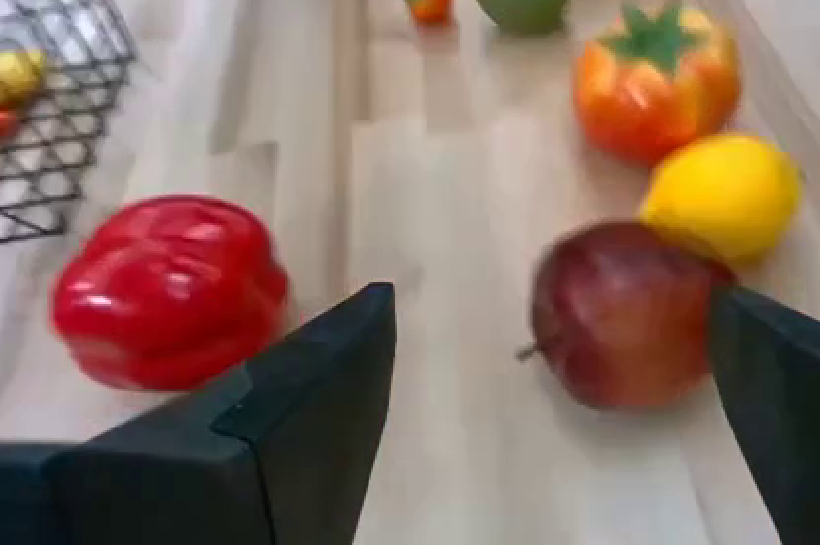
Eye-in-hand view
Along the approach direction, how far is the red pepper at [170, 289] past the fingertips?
Around 11.6cm
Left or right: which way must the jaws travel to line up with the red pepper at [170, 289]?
Left
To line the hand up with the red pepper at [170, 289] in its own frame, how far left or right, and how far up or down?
Left: 13.2cm; down: 5.9cm
